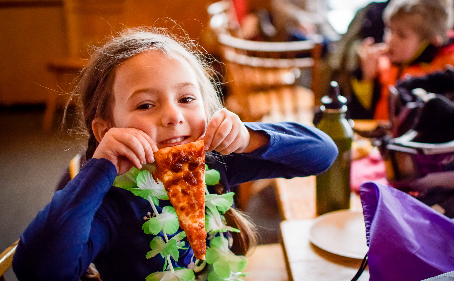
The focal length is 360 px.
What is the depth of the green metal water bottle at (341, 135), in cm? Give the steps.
Opposite edges: (334, 81), (334, 210)
Physical size ≈ 35.3 cm
Apparent size = 210 - 81 = 129 px
Distance = focal length × physical size / apparent size = 360 × 35.3 / 129 = 98.5 cm
